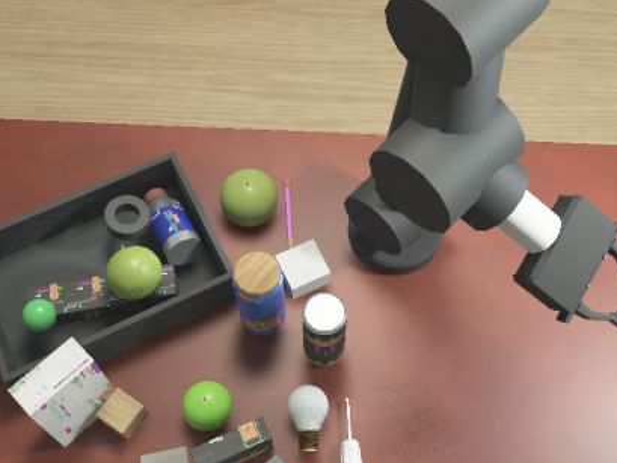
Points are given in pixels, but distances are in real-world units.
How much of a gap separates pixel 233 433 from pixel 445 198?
17.89 inches

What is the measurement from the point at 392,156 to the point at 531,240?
0.563 feet

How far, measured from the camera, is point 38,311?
3.851 feet

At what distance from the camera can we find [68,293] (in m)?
1.224

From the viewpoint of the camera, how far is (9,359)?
119.5 cm

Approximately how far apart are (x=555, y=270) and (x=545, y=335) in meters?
0.360

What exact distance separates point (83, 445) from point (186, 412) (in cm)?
13.9

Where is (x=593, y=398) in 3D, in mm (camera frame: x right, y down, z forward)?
(366, 215, 1199)

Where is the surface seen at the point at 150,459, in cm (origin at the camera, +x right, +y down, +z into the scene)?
(-19.3, 27.8, 117.3)

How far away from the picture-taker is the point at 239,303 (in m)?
1.164

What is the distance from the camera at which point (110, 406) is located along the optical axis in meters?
1.163

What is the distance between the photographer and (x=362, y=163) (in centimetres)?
134.5

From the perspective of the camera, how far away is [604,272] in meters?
1.271

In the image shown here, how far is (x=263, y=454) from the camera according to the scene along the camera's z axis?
117.1 cm
